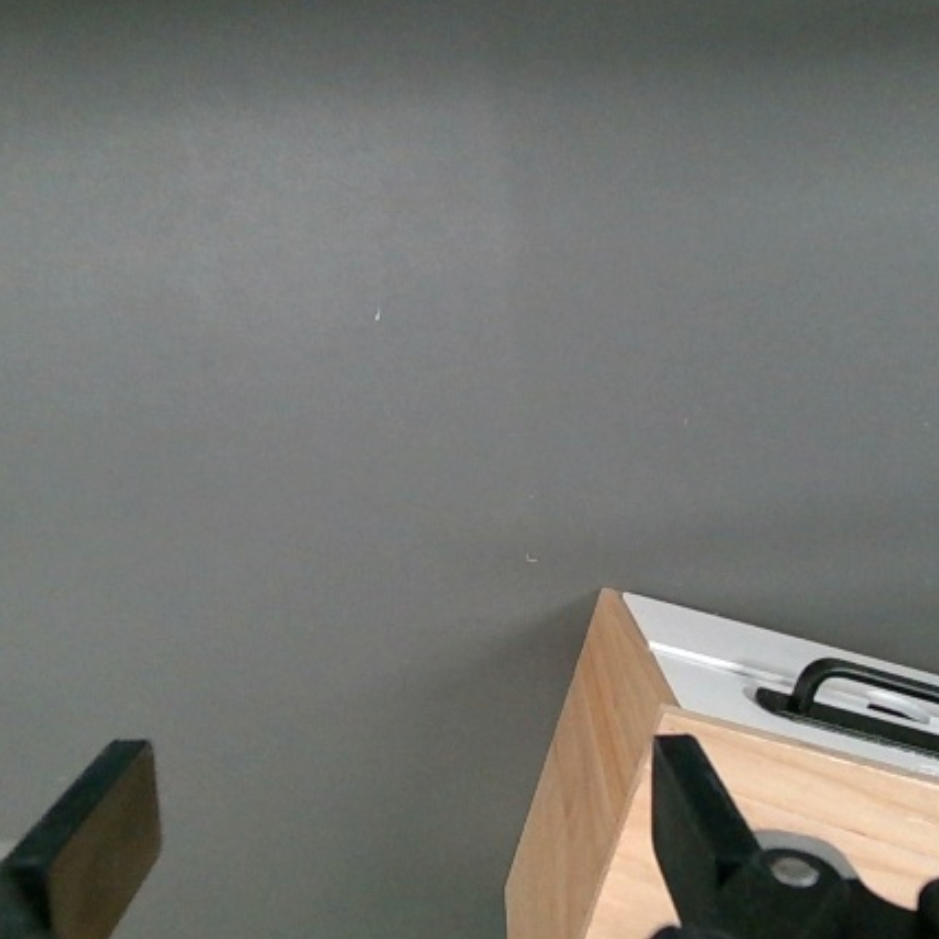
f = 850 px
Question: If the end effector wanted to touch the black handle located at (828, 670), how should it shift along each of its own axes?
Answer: Right by 210 millimeters, down by 71 millimeters and forward by 292 millimeters

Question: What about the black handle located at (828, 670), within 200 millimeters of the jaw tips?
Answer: No

